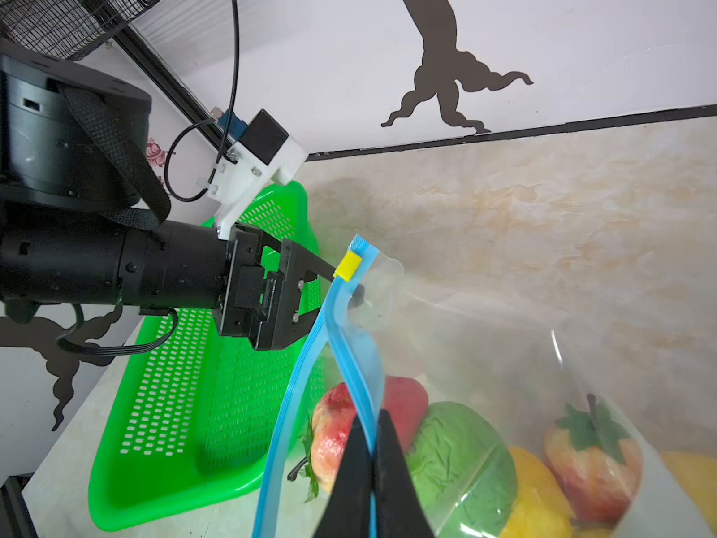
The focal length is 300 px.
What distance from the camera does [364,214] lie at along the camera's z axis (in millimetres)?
492

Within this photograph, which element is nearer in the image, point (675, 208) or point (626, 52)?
point (675, 208)

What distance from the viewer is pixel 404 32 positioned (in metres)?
0.423

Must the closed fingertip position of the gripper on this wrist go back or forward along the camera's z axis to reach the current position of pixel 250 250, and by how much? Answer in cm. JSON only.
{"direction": "forward", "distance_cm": 10.7}

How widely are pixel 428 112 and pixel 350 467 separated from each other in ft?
1.753

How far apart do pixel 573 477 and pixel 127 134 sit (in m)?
0.310

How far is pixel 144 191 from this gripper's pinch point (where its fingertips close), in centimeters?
17.1

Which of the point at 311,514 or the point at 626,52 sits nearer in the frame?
the point at 311,514

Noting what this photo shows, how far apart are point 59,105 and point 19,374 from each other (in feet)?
2.239

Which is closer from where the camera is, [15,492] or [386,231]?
[386,231]

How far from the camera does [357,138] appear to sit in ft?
2.003

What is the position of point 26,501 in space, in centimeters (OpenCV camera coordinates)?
(-52.2, 34.2, 51.7)

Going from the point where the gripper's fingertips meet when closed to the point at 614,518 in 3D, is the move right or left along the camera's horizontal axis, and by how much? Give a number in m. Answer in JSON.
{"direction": "right", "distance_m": 0.139}

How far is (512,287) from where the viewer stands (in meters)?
0.320

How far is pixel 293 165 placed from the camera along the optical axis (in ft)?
0.746

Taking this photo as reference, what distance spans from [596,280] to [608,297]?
0.019 m

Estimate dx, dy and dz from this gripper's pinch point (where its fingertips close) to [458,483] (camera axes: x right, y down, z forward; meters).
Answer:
(0.048, 0.056, 0.060)

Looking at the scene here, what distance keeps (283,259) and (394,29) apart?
16.10 inches

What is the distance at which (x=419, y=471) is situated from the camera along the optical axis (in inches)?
6.45

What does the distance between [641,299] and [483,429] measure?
21.2 centimetres

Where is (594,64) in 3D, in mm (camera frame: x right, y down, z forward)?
(300, -243, 357)

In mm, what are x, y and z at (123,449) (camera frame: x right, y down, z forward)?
(-257, 185, 352)

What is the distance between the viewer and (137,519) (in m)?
0.295

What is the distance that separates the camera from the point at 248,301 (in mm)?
203

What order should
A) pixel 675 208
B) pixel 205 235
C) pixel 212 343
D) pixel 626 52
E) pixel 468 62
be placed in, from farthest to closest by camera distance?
pixel 212 343, pixel 468 62, pixel 626 52, pixel 675 208, pixel 205 235

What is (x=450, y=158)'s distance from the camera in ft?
1.523

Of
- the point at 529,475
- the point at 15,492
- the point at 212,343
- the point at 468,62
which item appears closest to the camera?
the point at 529,475
